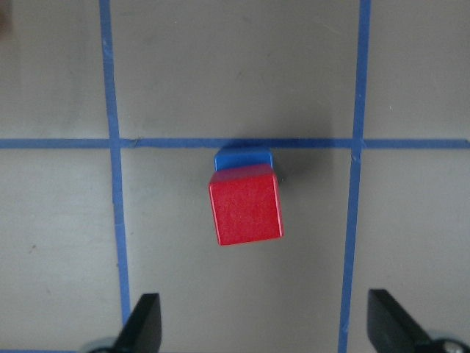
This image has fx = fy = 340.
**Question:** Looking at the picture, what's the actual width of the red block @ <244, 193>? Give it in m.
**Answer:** Approximately 0.050 meters

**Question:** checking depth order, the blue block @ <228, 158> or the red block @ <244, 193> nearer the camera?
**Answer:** The red block

